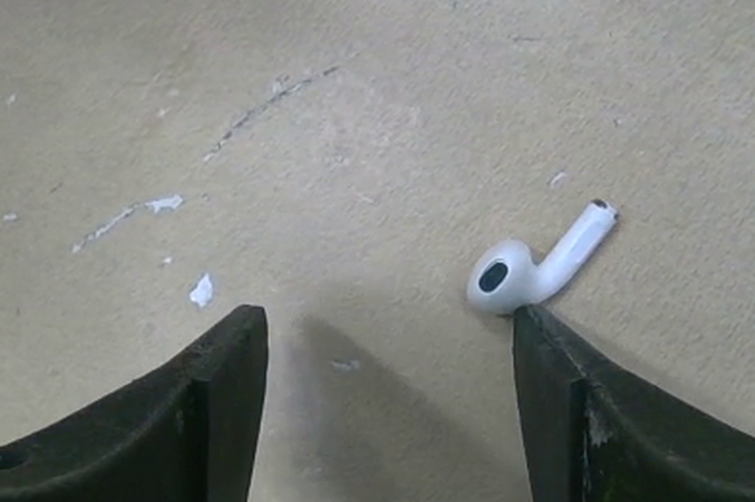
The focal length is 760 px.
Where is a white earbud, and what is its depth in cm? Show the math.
Position in the image: (504, 280)
Endpoints: (469, 296), (610, 231)
Size in the image = sqrt((610 - 469)^2 + (296 - 231)^2) = 155 px
Physical size: about 3.1 cm
Distance from the camera = focal length * physical size / size in the image = 760 * 3.1 / 155 = 15.2 cm
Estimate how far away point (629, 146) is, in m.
0.15
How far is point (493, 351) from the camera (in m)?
0.15
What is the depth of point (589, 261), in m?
0.15
